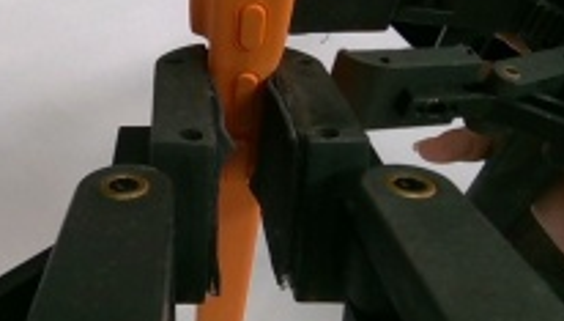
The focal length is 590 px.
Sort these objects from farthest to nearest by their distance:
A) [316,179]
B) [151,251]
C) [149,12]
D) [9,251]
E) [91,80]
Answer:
[149,12]
[91,80]
[9,251]
[316,179]
[151,251]

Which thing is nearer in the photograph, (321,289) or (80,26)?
(321,289)

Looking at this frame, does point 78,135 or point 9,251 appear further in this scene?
point 78,135

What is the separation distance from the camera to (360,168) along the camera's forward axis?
0.278 ft

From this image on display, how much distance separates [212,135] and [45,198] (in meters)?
0.17

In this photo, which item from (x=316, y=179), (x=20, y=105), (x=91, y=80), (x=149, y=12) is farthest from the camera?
(x=149, y=12)

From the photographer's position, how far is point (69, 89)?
10.65 inches

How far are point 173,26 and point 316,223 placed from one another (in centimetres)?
28.6

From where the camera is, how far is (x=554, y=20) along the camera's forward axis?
0.21 m

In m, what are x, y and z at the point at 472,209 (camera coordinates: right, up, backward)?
(0.022, -0.006, -0.075)

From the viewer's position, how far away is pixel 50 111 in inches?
10.10

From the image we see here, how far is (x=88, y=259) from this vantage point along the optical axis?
0.202 ft

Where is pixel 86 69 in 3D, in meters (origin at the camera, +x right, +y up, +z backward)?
(-0.098, 0.045, -0.284)

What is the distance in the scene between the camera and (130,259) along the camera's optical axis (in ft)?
0.20

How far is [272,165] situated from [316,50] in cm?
35.2

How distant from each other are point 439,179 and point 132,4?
292mm

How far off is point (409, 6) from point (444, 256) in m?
0.17

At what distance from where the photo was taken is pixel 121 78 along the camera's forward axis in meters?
0.30

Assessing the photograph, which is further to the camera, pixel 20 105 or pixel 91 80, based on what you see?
pixel 91 80

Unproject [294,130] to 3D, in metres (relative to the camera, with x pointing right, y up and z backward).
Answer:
(0.001, 0.004, -0.086)

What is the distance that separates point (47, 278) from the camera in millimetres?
59

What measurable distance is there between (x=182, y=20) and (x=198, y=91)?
27.5 cm

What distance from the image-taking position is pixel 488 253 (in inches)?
2.64
